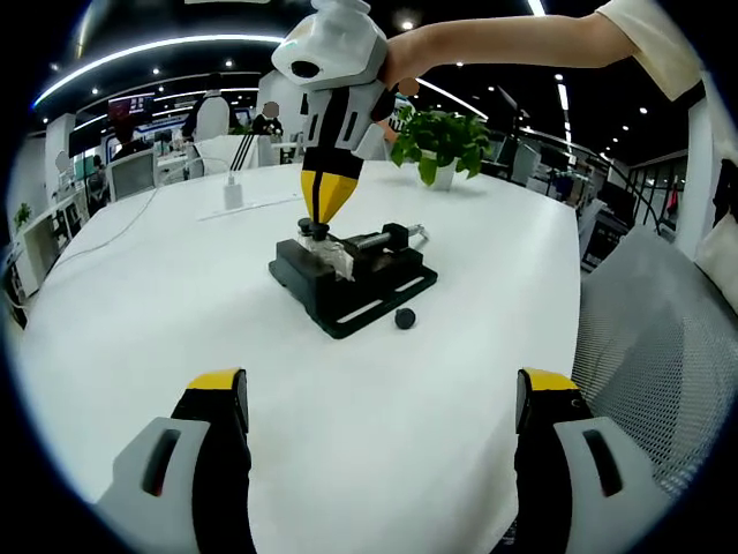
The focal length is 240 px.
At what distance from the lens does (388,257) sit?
0.875 feet

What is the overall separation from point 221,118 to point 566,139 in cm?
606.9

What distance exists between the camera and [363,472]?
101 mm

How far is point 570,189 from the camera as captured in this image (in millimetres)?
3301

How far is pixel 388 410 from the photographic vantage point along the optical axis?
14.0 centimetres

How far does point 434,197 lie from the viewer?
0.694m

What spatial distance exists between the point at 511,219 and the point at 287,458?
720 mm

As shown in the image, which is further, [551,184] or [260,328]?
[551,184]

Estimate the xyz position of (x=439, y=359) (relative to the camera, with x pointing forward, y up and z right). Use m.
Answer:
(0.183, -0.072, 0.050)

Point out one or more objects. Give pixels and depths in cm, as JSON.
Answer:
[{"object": "potted plant", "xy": [441, 151], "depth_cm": 70.0}, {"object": "white plug", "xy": [232, 192], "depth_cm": 41.6}]

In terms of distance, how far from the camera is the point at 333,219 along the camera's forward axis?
43.3 cm

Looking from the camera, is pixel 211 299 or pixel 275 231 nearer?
pixel 211 299

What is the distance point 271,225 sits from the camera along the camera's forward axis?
38.2 centimetres

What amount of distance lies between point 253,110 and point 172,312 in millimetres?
6292

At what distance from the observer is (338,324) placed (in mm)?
197

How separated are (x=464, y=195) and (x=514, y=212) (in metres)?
0.191

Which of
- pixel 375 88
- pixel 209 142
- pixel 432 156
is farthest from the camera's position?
pixel 209 142

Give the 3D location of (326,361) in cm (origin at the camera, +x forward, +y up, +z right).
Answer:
(17.0, -6.8, -3.8)
